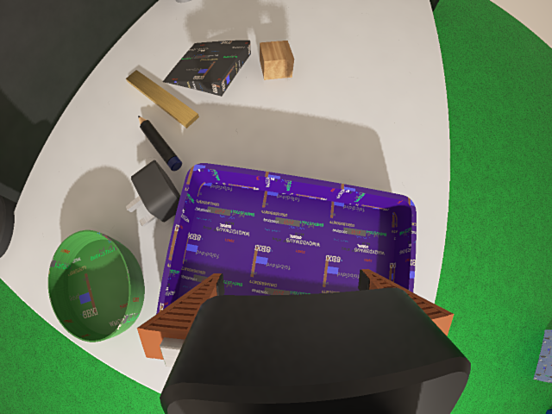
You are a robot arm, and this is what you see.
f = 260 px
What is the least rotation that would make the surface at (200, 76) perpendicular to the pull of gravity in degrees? 16°
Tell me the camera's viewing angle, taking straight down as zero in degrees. 17°
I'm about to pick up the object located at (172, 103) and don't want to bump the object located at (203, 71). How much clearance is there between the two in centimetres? 1 cm
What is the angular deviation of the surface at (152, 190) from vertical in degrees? 90°
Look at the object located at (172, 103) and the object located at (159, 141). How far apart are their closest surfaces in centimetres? 2 cm
